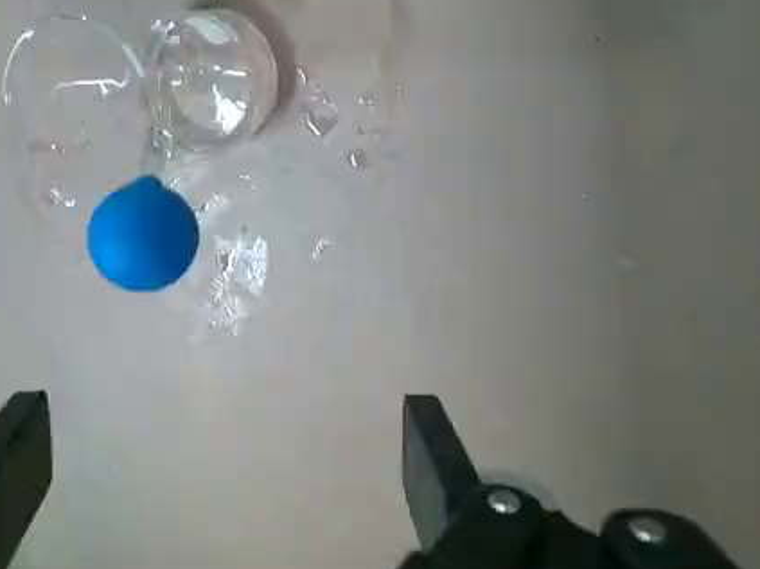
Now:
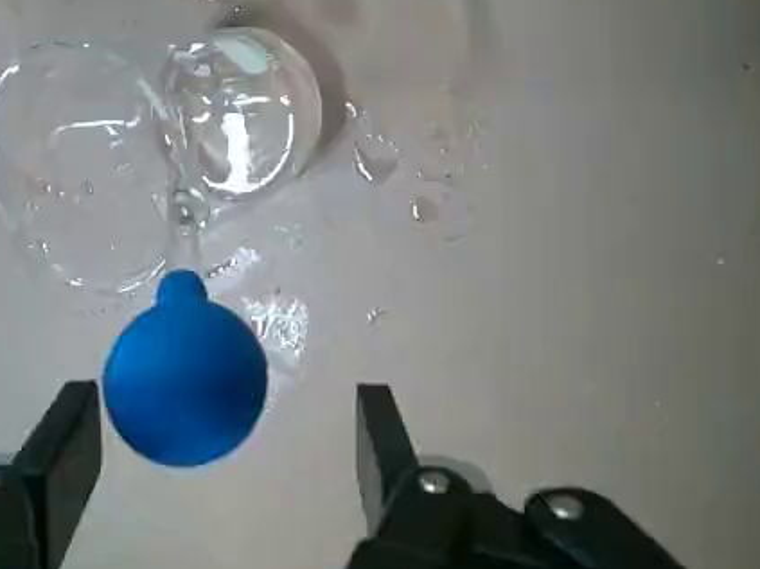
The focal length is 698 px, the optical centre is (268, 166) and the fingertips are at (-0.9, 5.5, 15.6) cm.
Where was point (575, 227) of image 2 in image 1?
[476, 169]
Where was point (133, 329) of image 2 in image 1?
[106, 204]
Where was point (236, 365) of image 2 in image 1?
[177, 227]
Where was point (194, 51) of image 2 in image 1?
[172, 27]
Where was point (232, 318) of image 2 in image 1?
[175, 193]
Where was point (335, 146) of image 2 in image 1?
[288, 107]
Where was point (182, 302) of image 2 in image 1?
[142, 186]
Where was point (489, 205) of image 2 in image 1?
[410, 153]
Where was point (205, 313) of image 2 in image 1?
[158, 193]
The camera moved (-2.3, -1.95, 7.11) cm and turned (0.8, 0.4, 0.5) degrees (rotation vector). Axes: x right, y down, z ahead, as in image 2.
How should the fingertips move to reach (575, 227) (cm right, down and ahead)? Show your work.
In image 1: (476, 169)
Lens distortion: small
Corrected for the turn = (476, 169) rotated by (-0.8, -0.4, -0.5) degrees = (471, 177)
Shift in x = 471 - 575 = -104 px
Pixels from centre = 471 - 268 = 203 px
Depth = (focal length × move right - pixels from centre × move ahead) / shift = (698 × (-2.3) - 203 × 7.11) / (-104) = (-1605.4 - 1443.33) / (-104) = -3048.73 / (-104) = 29.3 cm
Right of the camera = (x - centre x) × depth / focal length = (575 - 268) × 29.3 / 698 = 12.9 cm
Down from the camera = (y - centre y) × depth / focal length = (227 - 166) × 29.3 / 698 = 2.6 cm
From the fingertips = (right, down, depth) - fingertips = (12.9, 2.6, 29.3) - (-0.9, 5.5, 15.6) = (13.8, -2.9, 13.7) cm
Between the fingers? no
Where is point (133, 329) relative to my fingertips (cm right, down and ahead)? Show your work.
In image 1: (106, 204)
Lens distortion: small
Corrected for the turn = (106, 204) rotated by (-0.8, -0.4, -0.5) degrees = (101, 215)
Shift in y = 215 - 329 = -114 px
Pixels from centre = 215 - 166 = 49 px
Depth = (focal length × move down - pixels from centre × move ahead) / shift = (698 × (-1.95) - 49 × 7.11) / (-114) = (-1361.1 - 348.39) / (-114) = -1709.49 / (-114) = 15.0 cm
Right of the camera = (x - centre x) × depth / focal length = (133 - 268) × 15.0 / 698 = -2.9 cm
Down from the camera = (y - centre y) × depth / focal length = (329 - 166) × 15.0 / 698 = 3.5 cm
From the fingertips = (right, down, depth) - fingertips = (-2.9, 3.5, 15.0) - (-0.9, 5.5, 15.6) = (-2.0, -2.0, -0.6) cm
Between the fingers? no
